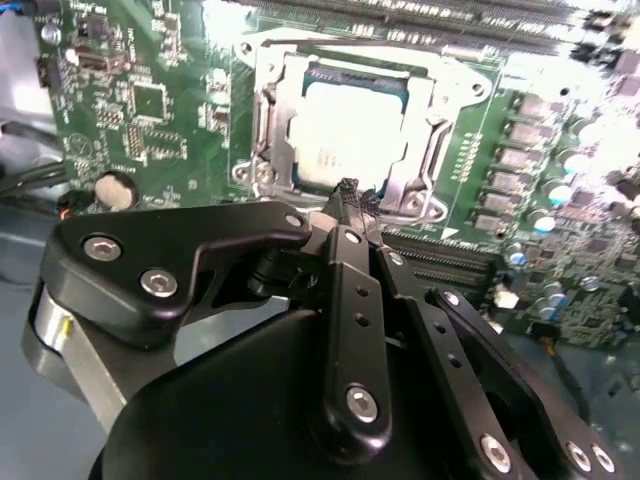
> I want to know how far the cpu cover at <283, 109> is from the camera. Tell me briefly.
I'd say 165 millimetres.
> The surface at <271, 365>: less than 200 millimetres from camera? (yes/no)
Yes.
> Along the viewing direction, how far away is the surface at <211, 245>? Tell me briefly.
Depth: 88 millimetres.
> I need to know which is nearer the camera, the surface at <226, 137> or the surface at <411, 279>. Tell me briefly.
I'd say the surface at <411, 279>.
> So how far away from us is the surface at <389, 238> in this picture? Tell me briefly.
About 196 millimetres.
